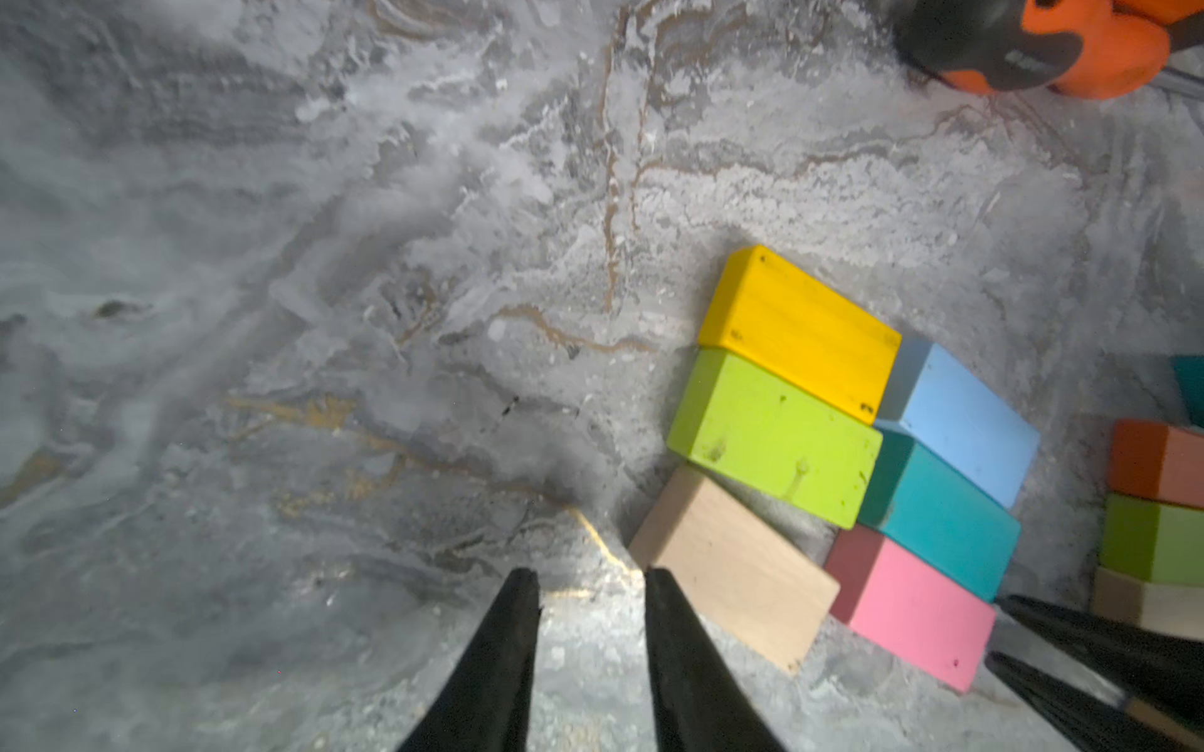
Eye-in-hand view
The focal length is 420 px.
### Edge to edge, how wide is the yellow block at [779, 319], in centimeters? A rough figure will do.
Best guess: 3 cm.

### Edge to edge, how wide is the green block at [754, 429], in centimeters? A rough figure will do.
Best guess: 3 cm.

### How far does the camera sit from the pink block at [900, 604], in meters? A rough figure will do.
About 0.13 m from the camera.

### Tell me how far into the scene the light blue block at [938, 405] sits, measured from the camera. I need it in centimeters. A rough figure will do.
14 cm, roughly.

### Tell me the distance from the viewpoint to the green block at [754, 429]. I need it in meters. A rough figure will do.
It's about 0.12 m away.

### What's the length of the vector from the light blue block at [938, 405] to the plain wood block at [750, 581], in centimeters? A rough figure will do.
8 cm or so.

